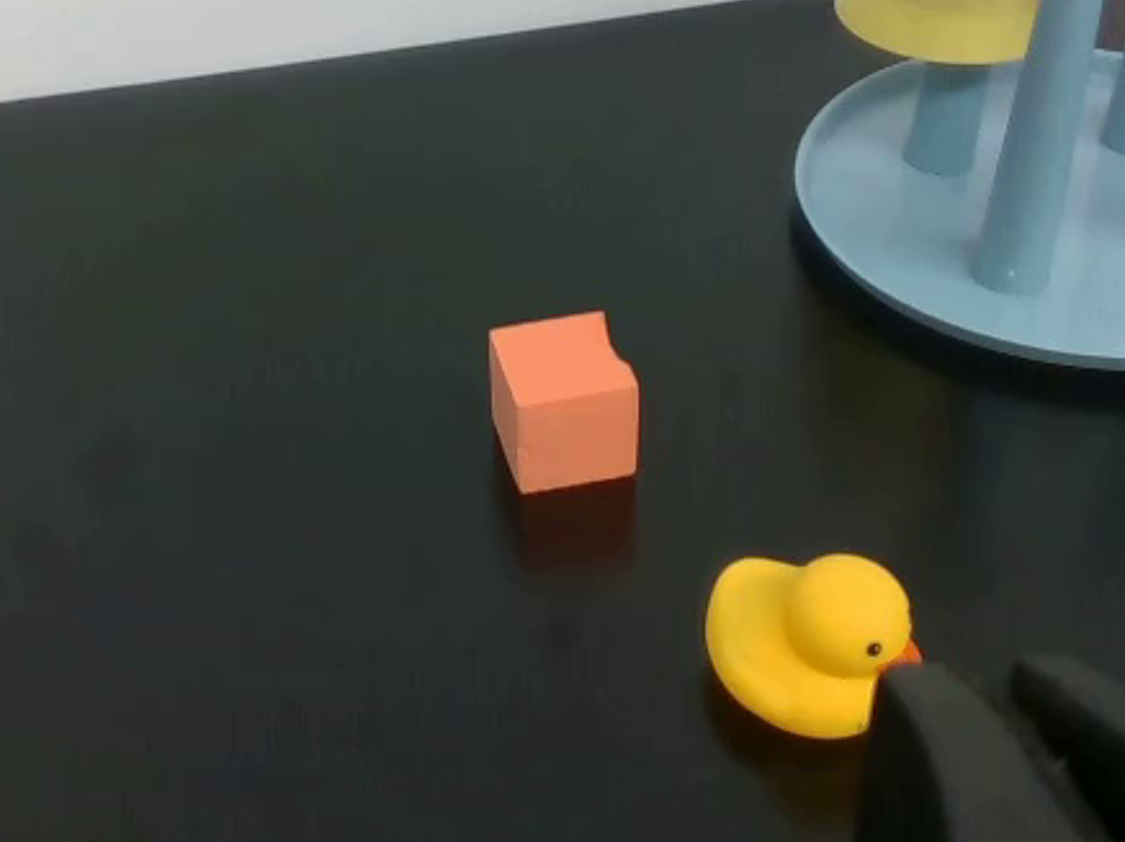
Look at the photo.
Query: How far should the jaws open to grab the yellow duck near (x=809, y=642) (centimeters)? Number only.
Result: 5.0
